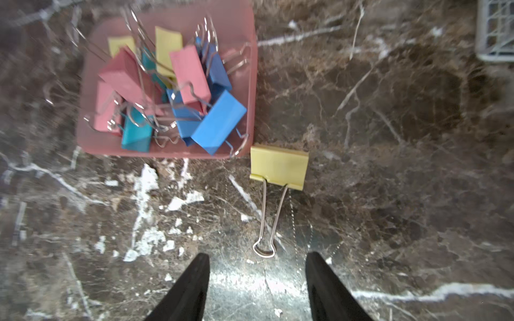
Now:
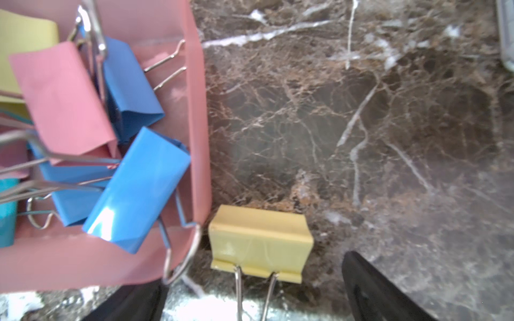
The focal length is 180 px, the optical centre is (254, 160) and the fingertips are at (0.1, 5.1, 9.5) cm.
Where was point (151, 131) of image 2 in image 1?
[228, 93]
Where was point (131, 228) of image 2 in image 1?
[213, 141]
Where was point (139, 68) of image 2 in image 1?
[220, 60]
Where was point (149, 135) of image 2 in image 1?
[227, 94]
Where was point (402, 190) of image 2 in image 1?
[380, 141]
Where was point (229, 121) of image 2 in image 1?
[267, 92]
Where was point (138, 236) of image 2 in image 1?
[215, 145]
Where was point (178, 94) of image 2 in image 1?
[239, 75]
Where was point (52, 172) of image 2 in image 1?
[177, 111]
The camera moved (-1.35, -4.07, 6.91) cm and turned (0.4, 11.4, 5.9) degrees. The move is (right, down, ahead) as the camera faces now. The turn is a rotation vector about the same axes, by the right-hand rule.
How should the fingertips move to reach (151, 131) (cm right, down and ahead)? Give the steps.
Same point in image 1: (228, 93)
Lens distortion: small, but non-square pixels can throw off triangulation
Estimated depth ≈ 8.0 cm
Right of the camera = (x − centre x) × depth / focal length = (151 − 254) × 8.0 / 180 = -4.6 cm
Down from the camera = (y − centre y) × depth / focal length = (131 − 160) × 8.0 / 180 = -1.3 cm
Offset = (right, down, depth) − fingertips = (-4.6, -1.3, 8.0) − (0.1, 5.1, 9.5) = (-4.7, -6.4, -1.5) cm
Is that point where the fingertips would close? no
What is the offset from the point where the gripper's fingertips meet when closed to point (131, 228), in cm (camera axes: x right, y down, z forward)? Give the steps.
Same point in image 1: (213, 141)
Lens distortion: small, but non-square pixels can throw off triangulation
Estimated depth ≈ 8.2 cm
Right of the camera ≈ -5.6 cm
Down from the camera ≈ 2.9 cm
Offset = (right, down, depth) − fingertips = (-5.6, 2.9, 8.2) − (0.1, 5.1, 9.5) = (-5.7, -2.2, -1.3) cm
Is that point where the fingertips would close? no
